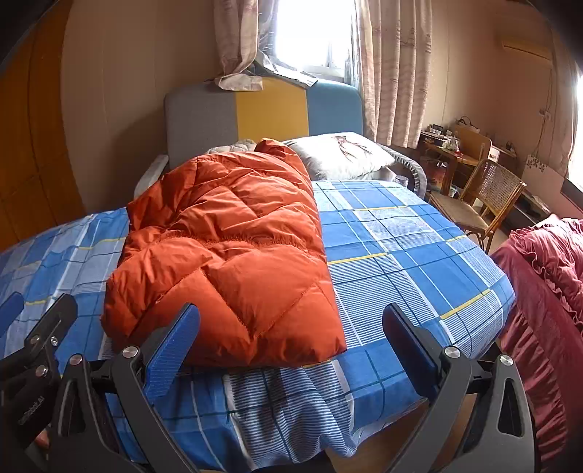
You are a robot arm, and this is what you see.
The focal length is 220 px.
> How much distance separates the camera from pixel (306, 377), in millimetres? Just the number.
193
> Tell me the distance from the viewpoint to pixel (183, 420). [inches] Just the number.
5.8
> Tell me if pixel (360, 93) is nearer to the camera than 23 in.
nope
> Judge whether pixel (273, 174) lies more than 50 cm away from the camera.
nope
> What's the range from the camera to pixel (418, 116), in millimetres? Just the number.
1326
